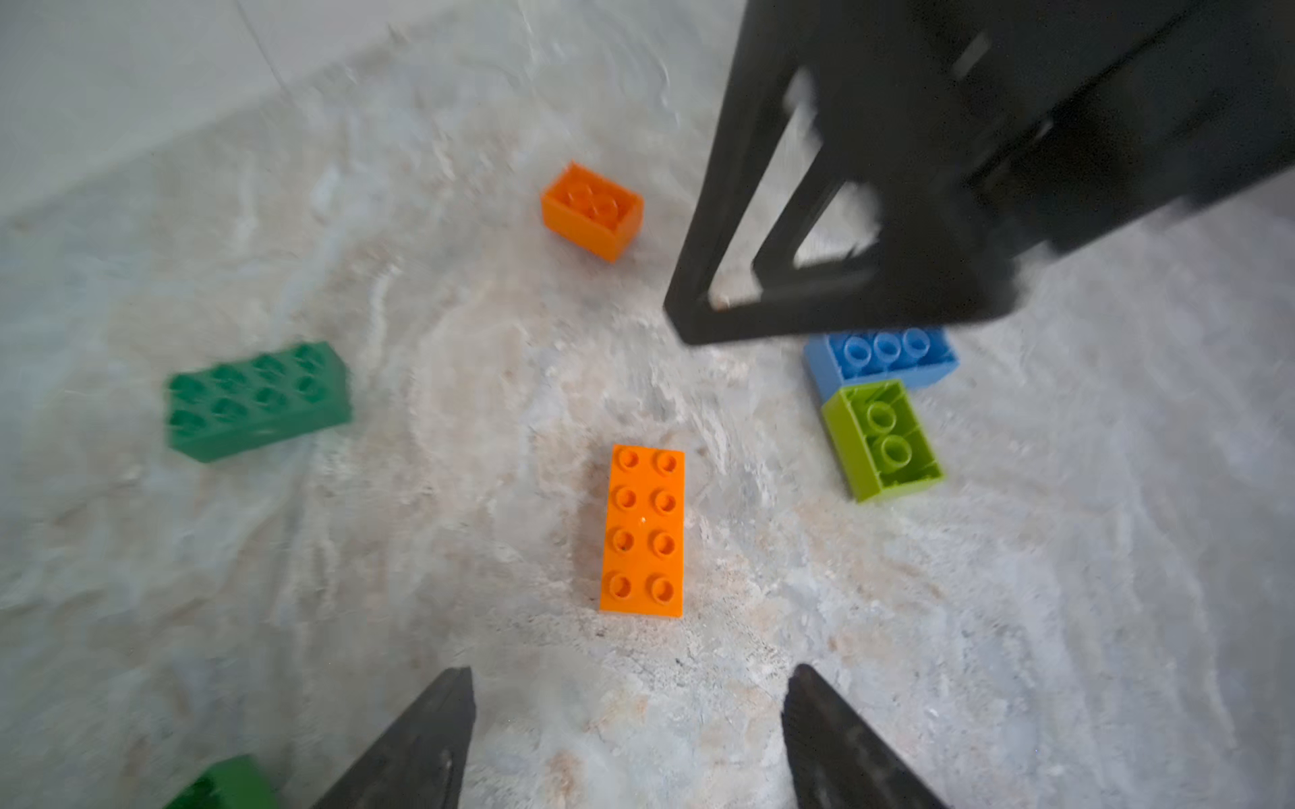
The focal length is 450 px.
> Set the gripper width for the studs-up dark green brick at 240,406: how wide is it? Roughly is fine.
3 cm
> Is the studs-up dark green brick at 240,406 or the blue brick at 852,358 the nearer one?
The studs-up dark green brick
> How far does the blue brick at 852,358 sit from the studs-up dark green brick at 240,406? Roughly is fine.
28 cm
